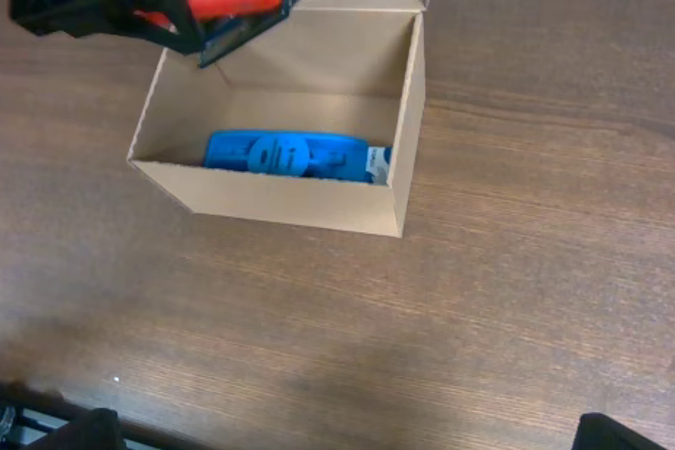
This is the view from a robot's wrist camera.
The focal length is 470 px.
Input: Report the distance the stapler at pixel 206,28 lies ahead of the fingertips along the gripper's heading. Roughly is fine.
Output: About 10 inches
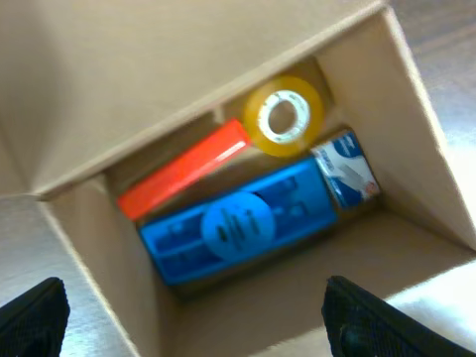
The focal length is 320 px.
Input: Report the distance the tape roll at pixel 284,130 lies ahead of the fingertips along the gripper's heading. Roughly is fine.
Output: About 6 inches
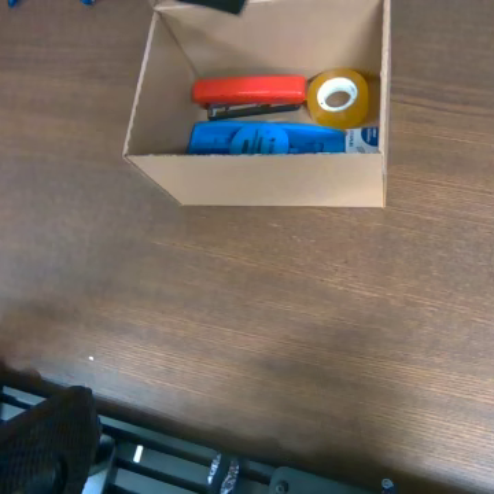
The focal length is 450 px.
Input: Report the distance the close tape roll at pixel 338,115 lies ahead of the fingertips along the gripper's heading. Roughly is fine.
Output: About 14 inches
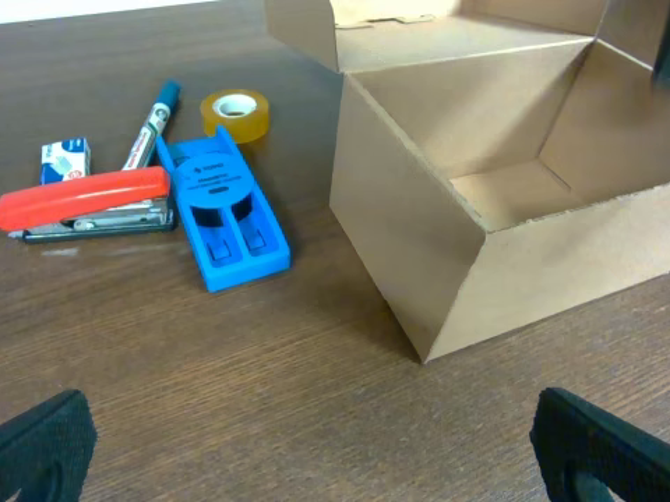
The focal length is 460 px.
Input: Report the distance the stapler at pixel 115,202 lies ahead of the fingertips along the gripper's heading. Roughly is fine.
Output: About 7 inches
